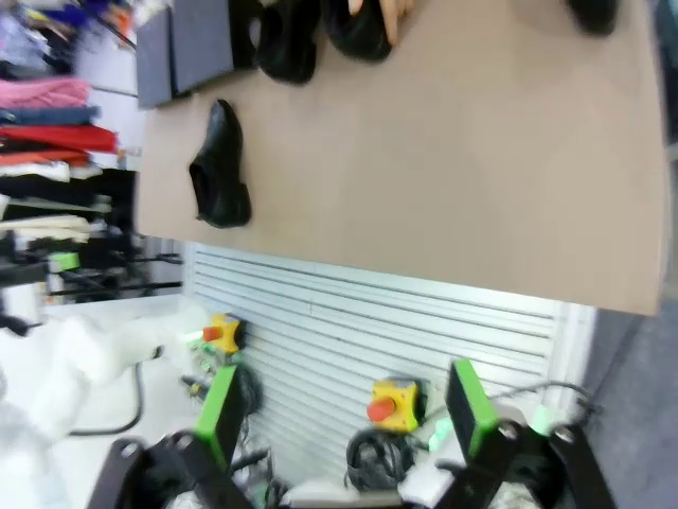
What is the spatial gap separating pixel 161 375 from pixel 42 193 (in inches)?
45.30

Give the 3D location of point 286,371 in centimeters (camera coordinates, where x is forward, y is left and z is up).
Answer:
(86.6, 11.9, -25.3)

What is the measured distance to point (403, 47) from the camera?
48.5 centimetres

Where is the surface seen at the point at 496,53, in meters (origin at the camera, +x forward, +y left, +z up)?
(0.406, -0.200, 0.264)

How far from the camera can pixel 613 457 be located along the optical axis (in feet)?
3.32

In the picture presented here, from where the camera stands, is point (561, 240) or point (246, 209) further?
point (246, 209)

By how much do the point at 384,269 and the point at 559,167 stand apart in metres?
0.27

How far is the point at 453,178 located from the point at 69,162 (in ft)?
6.71

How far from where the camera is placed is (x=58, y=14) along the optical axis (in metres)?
3.27

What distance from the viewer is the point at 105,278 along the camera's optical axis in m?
3.14

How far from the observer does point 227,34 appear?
613mm

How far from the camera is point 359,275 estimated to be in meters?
0.72

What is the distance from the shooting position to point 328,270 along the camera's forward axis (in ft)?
2.53

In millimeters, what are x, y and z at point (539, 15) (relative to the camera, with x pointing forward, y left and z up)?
(362, -253, 309)

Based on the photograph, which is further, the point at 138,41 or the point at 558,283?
the point at 138,41

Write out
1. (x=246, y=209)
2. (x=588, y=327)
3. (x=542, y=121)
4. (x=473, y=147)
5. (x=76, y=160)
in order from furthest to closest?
(x=76, y=160)
(x=246, y=209)
(x=588, y=327)
(x=473, y=147)
(x=542, y=121)

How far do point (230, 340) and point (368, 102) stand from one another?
0.65 m

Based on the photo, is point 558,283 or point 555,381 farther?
point 555,381

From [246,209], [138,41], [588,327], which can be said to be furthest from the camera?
[138,41]

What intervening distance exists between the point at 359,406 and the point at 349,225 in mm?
387

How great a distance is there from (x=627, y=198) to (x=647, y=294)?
10.7 centimetres

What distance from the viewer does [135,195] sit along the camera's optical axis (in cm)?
197.7

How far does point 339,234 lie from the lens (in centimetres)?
57.4
